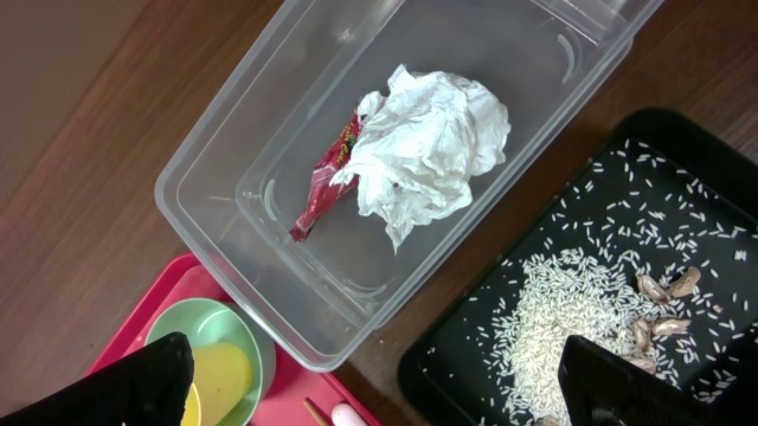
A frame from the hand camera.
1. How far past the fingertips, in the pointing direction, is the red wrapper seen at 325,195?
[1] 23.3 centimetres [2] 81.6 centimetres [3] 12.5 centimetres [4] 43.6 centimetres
1
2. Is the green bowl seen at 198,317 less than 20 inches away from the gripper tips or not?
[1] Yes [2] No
1
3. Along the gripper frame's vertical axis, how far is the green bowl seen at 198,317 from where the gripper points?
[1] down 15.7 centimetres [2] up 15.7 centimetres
1
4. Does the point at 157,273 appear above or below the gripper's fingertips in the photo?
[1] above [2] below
1
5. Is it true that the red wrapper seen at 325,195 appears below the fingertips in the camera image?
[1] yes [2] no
2
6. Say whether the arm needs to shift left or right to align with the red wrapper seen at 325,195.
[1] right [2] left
2
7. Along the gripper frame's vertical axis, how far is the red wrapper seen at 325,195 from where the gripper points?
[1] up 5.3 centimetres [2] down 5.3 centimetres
2
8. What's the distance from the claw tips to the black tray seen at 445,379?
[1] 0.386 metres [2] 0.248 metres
2
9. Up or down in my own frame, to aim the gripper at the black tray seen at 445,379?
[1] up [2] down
2
